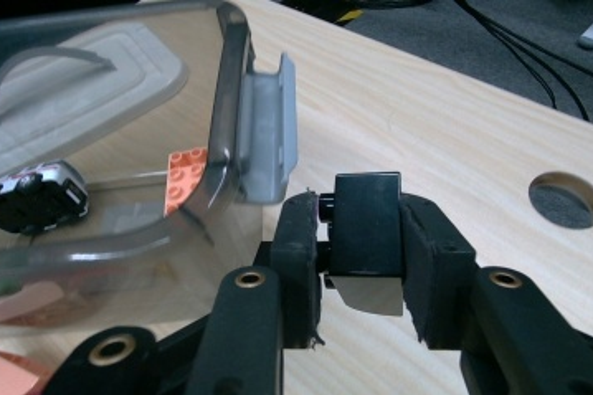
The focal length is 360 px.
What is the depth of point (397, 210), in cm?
9.7
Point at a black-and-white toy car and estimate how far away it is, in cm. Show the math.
Position in the image: (32, 197)
Edges: (22, 171), (40, 231)
Size in pixels = √((40 - 22)² + (231 - 171)²) = 63 px
True size ≈ 4.7 cm
Depth = focal length · true size / size in pixels = 360 · 4.7 / 63 = 26.9 cm
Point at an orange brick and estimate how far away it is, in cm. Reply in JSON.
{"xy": [185, 177], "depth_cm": 26.7}
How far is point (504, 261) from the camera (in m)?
0.23
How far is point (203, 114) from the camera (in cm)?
34.1
